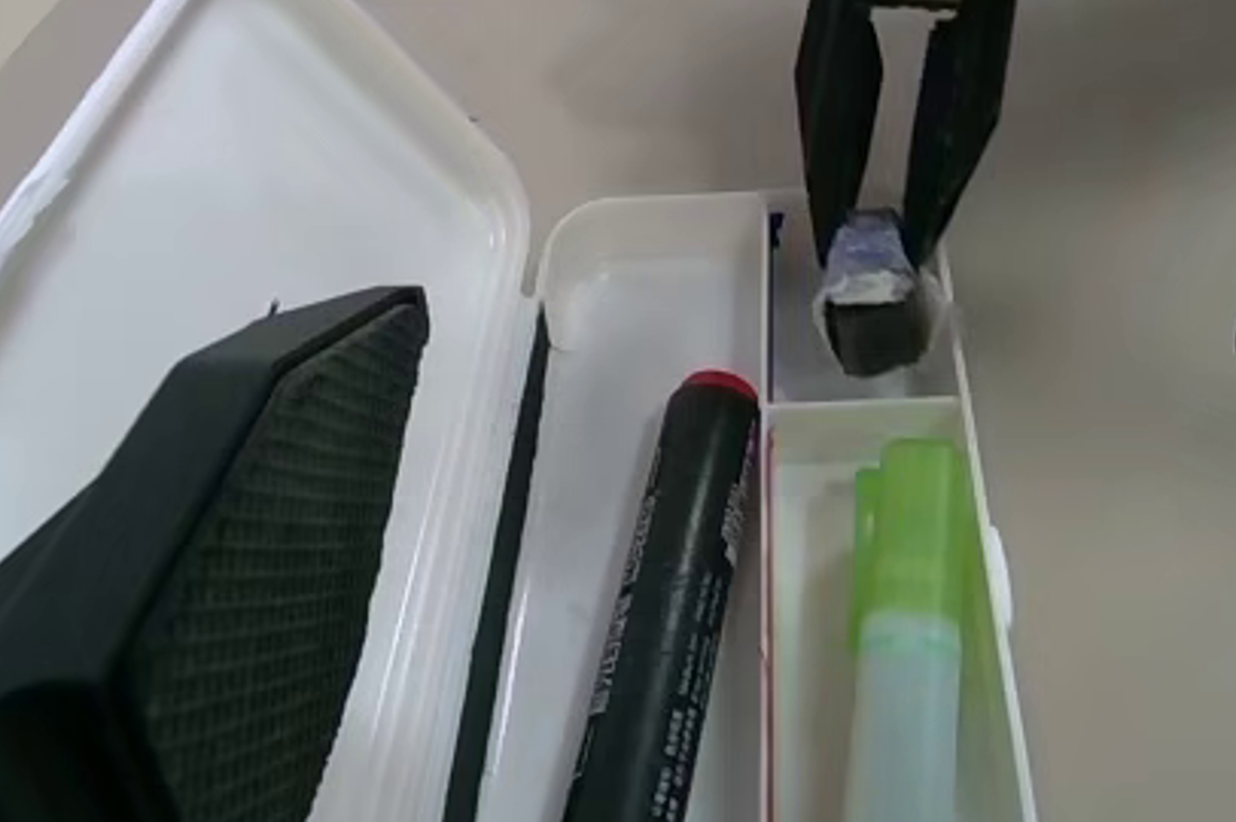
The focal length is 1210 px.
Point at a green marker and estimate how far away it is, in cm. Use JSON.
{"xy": [911, 497], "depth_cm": 19.9}
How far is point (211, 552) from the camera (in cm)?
6.5
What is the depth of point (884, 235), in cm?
23.5
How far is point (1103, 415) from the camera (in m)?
0.240
